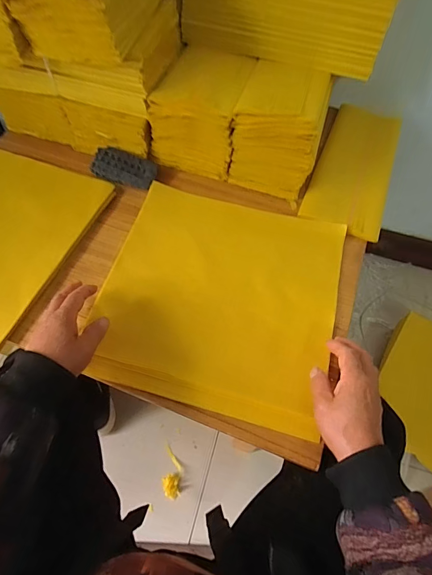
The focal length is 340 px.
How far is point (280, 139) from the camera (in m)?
0.496
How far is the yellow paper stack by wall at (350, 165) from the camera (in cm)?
60.2
